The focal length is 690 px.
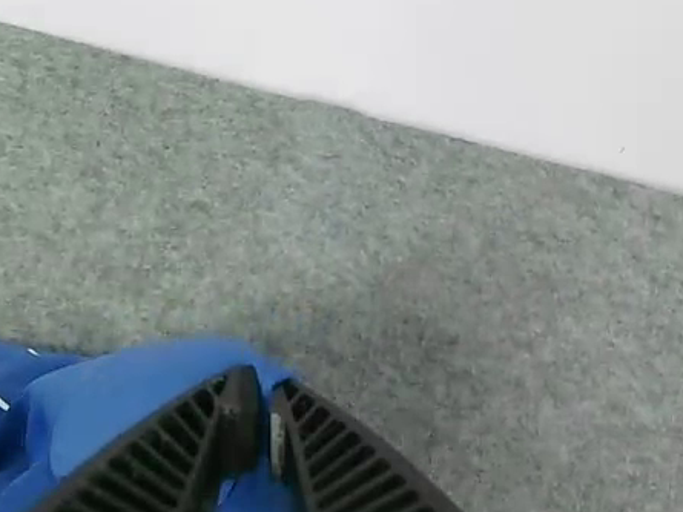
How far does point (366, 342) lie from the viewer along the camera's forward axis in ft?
1.303

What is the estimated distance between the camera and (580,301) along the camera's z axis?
45.2cm

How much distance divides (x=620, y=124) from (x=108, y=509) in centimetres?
44.5

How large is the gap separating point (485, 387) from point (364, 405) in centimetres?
7.6

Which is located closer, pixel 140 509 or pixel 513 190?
pixel 140 509

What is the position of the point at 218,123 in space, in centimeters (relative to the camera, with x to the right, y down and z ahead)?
(-7.6, -8.3, 43.0)

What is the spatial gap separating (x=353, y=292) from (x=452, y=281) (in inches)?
2.57

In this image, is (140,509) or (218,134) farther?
(218,134)

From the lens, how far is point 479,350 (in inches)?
16.38

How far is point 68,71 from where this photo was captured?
0.415m

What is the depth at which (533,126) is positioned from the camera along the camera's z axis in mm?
470

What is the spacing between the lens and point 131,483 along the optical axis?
0.096 meters

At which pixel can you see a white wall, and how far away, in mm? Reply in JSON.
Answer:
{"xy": [418, 16], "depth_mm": 398}

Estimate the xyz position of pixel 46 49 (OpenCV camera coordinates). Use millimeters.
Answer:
(-179, -125, 417)

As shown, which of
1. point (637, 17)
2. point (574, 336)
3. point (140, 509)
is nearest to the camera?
point (140, 509)

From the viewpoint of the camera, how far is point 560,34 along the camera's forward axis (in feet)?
1.322

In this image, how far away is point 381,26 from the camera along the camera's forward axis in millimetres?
405

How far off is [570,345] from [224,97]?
26.6 cm
